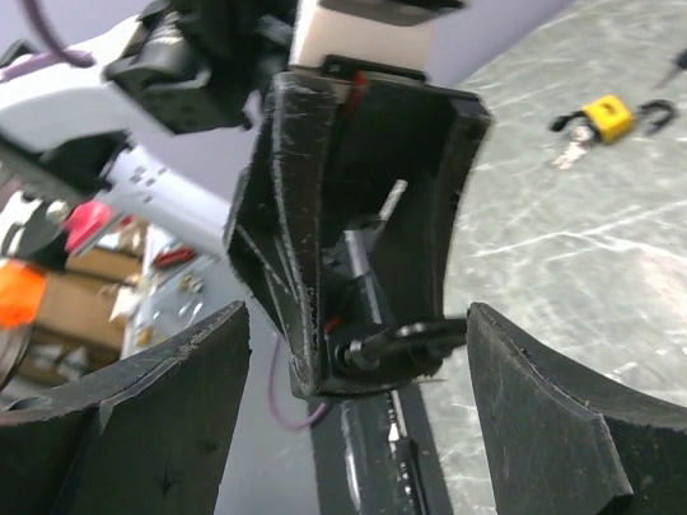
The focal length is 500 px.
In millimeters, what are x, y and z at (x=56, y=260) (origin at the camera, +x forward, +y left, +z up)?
(1805, 1002, -8)

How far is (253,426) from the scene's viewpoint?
2.296 feet

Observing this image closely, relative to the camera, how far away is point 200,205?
0.55m

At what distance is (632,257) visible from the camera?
47.5 centimetres

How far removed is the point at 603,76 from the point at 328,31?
547 mm

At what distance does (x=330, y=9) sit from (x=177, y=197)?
0.40 metres

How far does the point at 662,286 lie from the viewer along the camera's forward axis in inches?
17.52

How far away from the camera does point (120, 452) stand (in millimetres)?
77

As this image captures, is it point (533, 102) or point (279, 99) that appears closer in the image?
point (279, 99)

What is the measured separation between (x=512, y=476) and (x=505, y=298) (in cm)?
47.1

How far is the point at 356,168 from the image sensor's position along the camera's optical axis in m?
0.23

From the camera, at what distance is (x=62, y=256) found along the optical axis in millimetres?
1793

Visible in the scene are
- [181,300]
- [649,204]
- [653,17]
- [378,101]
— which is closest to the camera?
[378,101]

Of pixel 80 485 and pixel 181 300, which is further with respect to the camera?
pixel 181 300

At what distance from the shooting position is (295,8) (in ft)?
0.78

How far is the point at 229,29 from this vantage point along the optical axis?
0.803 feet

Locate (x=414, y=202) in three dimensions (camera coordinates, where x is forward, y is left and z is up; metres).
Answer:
(0.236, -0.034, 0.026)

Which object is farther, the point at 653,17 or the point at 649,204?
the point at 653,17

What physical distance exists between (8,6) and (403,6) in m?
0.70

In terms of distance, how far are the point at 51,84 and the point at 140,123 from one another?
69mm

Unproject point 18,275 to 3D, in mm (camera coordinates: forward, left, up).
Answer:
(2258, 1415, -77)

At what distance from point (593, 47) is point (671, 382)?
17.53 inches

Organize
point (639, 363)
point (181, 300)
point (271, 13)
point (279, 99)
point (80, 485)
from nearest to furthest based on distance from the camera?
point (80, 485), point (279, 99), point (271, 13), point (639, 363), point (181, 300)
